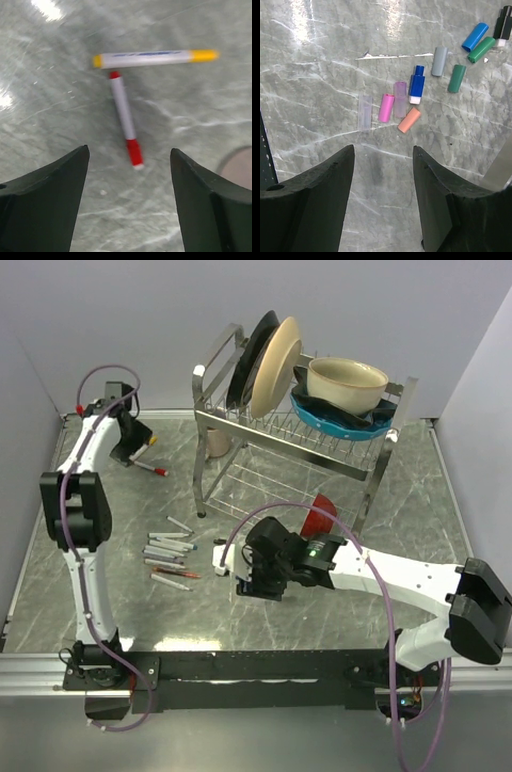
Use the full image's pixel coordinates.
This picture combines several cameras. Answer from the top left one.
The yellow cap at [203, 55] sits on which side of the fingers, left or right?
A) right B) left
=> A)
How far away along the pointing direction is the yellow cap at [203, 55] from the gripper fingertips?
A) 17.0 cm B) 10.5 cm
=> B)
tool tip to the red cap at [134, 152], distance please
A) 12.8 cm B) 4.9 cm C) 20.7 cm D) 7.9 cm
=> D)
